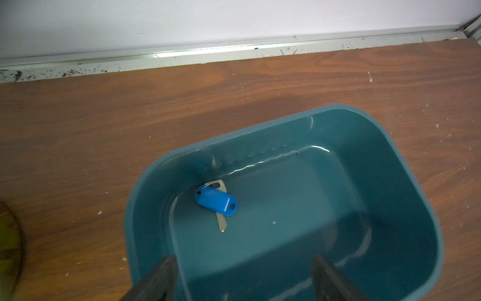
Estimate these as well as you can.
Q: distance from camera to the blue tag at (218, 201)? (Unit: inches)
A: Around 7.2 in.
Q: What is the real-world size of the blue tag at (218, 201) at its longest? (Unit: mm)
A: 48 mm, roughly.
